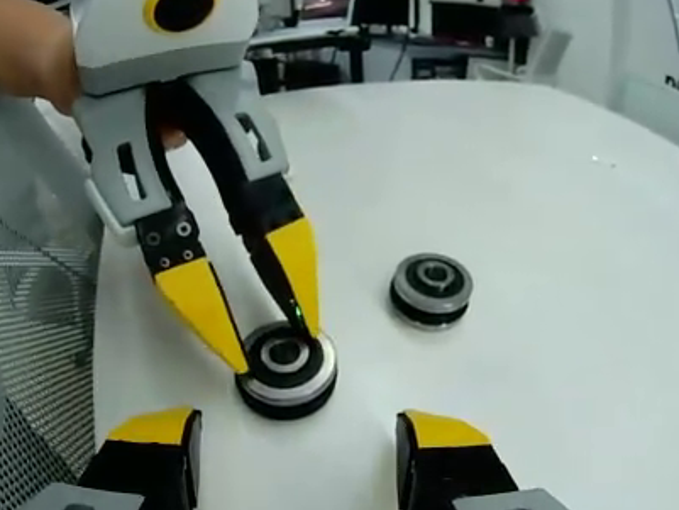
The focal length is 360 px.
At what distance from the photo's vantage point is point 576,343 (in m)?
0.164

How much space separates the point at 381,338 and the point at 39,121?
34.1cm

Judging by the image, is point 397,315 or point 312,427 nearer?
point 312,427

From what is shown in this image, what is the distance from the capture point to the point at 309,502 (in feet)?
0.354

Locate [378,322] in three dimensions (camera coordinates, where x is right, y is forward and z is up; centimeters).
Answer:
(2.0, 18.0, -3.5)

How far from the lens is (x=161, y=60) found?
0.370 feet

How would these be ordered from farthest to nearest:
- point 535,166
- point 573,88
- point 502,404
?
point 573,88 > point 535,166 > point 502,404

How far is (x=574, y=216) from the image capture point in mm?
273

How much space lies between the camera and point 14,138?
0.200 meters

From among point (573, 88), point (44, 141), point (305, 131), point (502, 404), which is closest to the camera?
point (502, 404)

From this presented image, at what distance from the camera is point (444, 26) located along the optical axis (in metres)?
2.679

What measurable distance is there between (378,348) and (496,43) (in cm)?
276.1

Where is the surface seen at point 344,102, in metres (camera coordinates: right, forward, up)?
(0.012, 0.531, 0.240)

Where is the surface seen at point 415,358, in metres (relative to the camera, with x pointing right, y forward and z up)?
(0.037, 0.163, -0.049)

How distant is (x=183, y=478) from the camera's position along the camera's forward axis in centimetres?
6.9

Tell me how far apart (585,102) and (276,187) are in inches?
41.77

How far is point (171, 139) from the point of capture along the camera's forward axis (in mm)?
169

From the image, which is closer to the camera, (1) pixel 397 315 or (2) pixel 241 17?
(2) pixel 241 17

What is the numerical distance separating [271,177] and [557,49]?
215.1 centimetres

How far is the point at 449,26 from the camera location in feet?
8.648

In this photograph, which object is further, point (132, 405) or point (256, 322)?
point (256, 322)

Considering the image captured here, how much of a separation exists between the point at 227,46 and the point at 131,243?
0.296 feet

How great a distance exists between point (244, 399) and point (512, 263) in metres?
0.182
